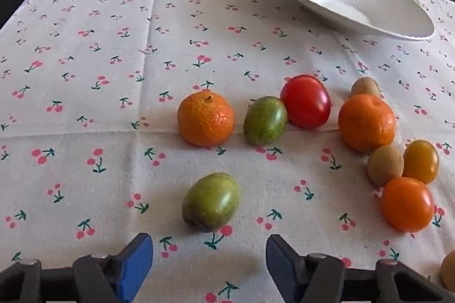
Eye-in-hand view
[request] Please report the distance between the lens and the red tomato.
[reply] Approximately 21.6 centimeters.
[request] Please report the distance between the lens and the orange mandarin.
[reply] Approximately 19.9 centimeters.
[request] Please report the distance between the lens and the cherry-print tablecloth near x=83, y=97.
[reply] Approximately 23.9 centimeters.
[request] Please report the distance between the lens and the green fruit.
[reply] Approximately 16.7 centimeters.
[request] will need to grip the green fruit, how wide is it
[reply] About 2.7 centimeters.
[request] More than 2 centimeters wide: is that true of the orange mandarin?
[reply] Yes
